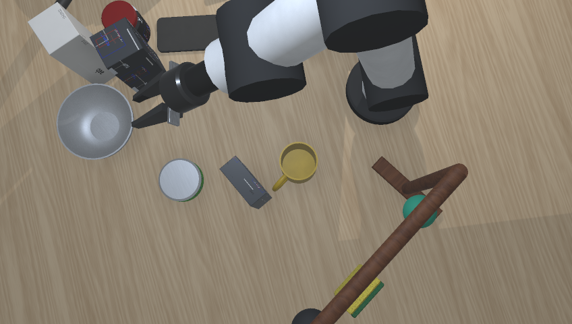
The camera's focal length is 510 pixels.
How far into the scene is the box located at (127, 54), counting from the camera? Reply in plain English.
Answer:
Approximately 87.0 centimetres.
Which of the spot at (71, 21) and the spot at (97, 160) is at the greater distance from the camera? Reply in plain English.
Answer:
The spot at (97, 160), I'd say.
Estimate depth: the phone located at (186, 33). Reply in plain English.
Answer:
Estimated at 106.6 centimetres.
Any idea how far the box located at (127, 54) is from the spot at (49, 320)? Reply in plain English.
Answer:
They're about 55.2 centimetres apart.
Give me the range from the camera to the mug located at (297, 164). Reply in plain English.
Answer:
Depth: 103.2 centimetres.
